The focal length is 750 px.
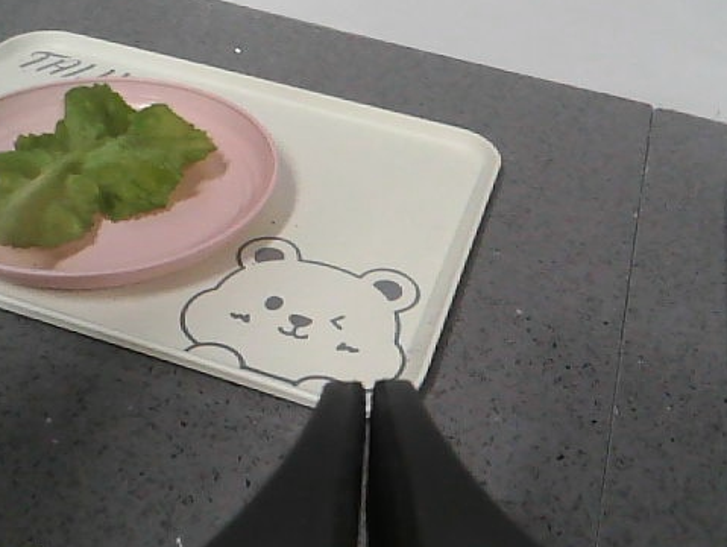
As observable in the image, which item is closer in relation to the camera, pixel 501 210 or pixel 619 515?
pixel 619 515

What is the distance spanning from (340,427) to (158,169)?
360 millimetres

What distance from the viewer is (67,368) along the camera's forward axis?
0.351m

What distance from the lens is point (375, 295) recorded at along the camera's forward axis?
0.409 m

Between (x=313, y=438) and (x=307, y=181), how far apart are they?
39.8cm

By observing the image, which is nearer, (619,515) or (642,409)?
(619,515)

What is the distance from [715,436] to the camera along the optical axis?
365 millimetres

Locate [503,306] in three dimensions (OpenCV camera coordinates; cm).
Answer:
(7.7, 1.8, 41.8)

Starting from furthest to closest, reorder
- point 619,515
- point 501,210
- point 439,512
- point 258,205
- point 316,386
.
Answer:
point 501,210, point 258,205, point 316,386, point 619,515, point 439,512

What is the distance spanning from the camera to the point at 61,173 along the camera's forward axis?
0.414 meters

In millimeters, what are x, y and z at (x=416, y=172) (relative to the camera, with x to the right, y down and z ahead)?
(36, -69, 507)

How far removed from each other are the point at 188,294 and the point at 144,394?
6.6 centimetres

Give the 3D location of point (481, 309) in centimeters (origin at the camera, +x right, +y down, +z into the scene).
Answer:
(6.5, 1.9, 41.3)

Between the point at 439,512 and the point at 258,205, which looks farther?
the point at 258,205

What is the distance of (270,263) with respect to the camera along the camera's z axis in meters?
0.420

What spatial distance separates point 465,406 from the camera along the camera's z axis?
0.360 metres

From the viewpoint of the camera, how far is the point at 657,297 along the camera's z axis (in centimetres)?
43.9

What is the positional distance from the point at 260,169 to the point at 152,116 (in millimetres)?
82

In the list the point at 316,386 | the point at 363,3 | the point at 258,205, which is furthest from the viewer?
the point at 363,3

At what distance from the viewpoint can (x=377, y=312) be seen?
400mm

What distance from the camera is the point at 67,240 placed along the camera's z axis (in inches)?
15.57

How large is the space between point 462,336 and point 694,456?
0.121 meters

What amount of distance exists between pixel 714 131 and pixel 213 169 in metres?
0.405
